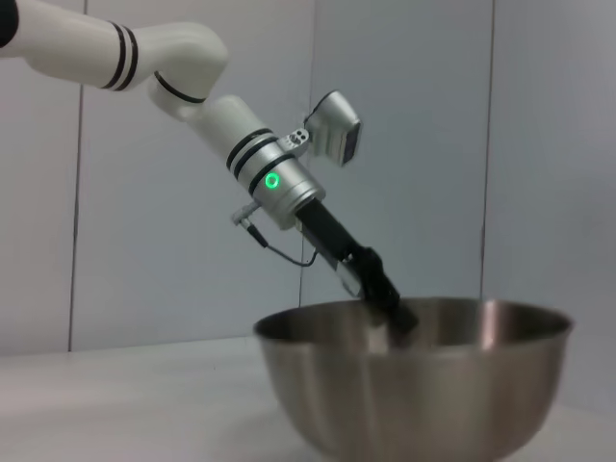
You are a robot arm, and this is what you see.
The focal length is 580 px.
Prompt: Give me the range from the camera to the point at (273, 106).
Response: 1013 mm.

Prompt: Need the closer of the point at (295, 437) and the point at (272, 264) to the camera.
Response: The point at (295, 437).

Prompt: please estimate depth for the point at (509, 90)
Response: 754 mm.

